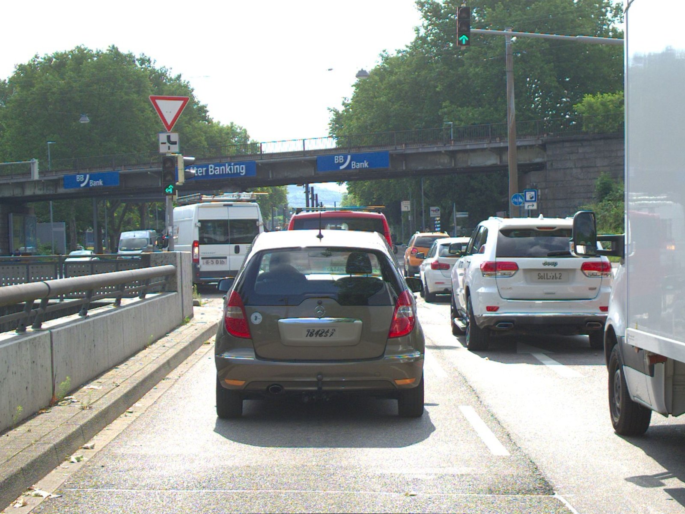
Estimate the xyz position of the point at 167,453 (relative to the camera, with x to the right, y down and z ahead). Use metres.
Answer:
(-1.24, 1.39, 10.40)

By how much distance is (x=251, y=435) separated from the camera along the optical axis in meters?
11.5

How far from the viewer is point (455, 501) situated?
8.62 meters

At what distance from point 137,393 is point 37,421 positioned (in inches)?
89.4

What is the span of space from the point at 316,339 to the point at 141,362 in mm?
4354

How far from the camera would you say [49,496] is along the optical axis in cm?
874

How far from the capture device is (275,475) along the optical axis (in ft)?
30.9

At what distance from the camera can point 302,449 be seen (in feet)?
34.4

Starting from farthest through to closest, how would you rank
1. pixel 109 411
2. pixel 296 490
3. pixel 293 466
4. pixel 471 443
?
pixel 109 411 → pixel 471 443 → pixel 293 466 → pixel 296 490

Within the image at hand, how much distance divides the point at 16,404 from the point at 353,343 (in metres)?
2.99

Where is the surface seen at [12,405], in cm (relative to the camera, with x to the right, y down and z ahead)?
(-232, 104, 1030)

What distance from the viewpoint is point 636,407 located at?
442 inches

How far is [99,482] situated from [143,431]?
8.07 feet

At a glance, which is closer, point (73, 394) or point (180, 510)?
point (180, 510)

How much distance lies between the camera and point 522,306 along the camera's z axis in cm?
1889

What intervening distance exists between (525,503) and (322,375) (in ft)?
12.4

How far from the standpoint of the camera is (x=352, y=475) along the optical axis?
9494mm

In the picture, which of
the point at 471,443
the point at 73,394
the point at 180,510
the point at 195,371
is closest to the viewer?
the point at 180,510

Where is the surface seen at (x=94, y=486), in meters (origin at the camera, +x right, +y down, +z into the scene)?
(-1.52, 1.40, 9.01)

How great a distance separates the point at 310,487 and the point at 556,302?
10305 millimetres

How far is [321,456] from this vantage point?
33.4ft

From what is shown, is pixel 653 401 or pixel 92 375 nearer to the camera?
pixel 653 401

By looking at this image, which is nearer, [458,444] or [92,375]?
[458,444]
